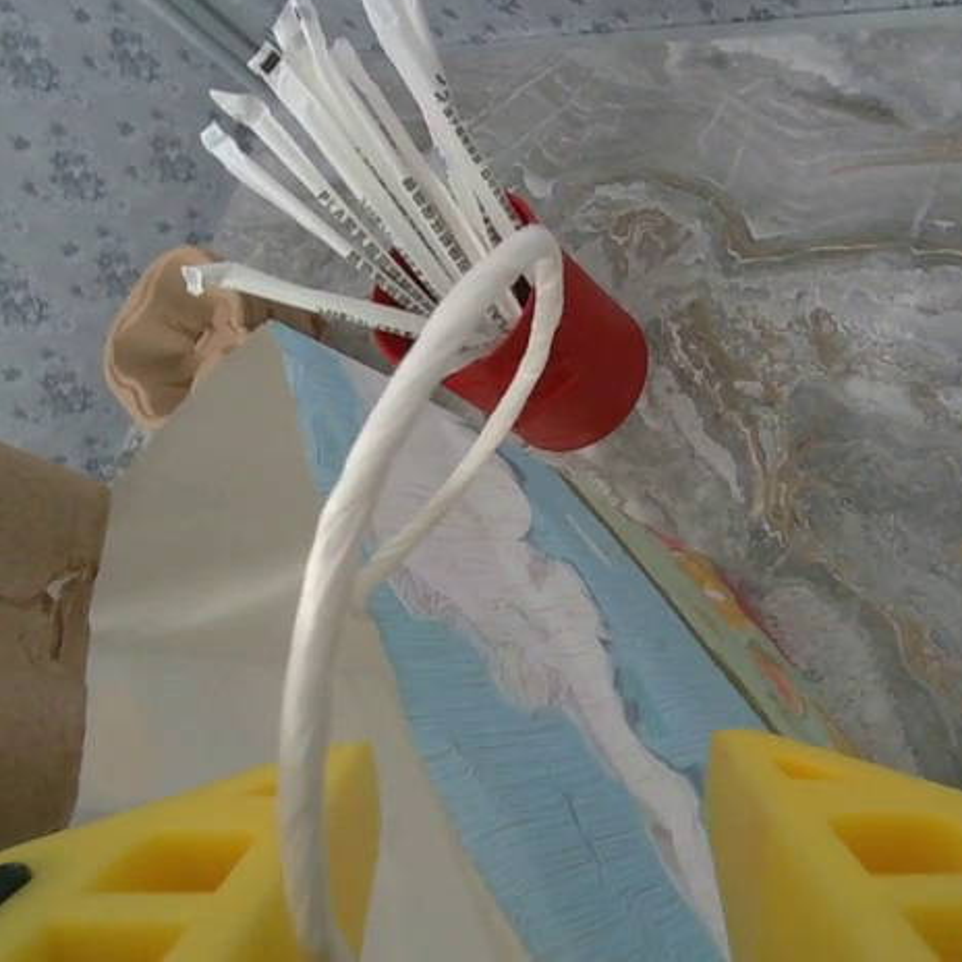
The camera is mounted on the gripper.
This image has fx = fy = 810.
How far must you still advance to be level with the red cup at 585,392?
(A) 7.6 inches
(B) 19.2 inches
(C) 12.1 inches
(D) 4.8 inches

(C) 12.1 inches

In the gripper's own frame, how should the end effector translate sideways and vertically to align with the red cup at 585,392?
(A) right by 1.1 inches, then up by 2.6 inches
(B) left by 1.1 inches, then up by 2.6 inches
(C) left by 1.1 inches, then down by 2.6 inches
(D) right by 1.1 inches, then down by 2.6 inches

(D) right by 1.1 inches, then down by 2.6 inches

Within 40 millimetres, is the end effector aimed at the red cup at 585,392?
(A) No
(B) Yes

(A) No

